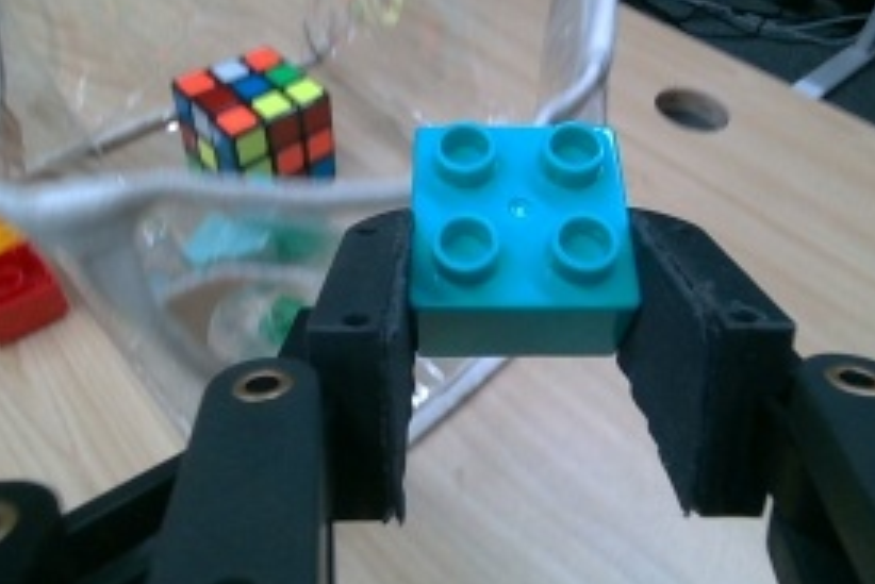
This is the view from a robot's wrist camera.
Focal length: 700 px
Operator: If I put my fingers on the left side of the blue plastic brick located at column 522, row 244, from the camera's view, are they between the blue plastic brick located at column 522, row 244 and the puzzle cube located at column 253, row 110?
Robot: Yes
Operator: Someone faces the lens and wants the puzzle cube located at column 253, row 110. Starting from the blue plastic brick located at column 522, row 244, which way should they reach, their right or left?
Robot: Right
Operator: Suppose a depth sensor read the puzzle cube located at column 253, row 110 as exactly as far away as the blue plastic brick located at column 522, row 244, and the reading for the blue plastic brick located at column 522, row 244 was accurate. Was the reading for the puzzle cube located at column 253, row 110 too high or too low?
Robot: Too low
